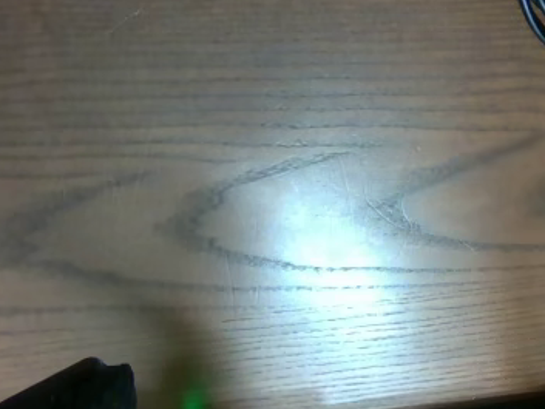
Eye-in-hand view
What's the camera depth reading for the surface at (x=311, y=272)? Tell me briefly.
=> The depth of the surface at (x=311, y=272) is 29.5 cm.
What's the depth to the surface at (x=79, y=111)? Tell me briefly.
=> The distance from the camera to the surface at (x=79, y=111) is 25.8 cm.
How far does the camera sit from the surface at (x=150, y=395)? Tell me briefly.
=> The z-distance from the camera to the surface at (x=150, y=395) is 33.4 cm.
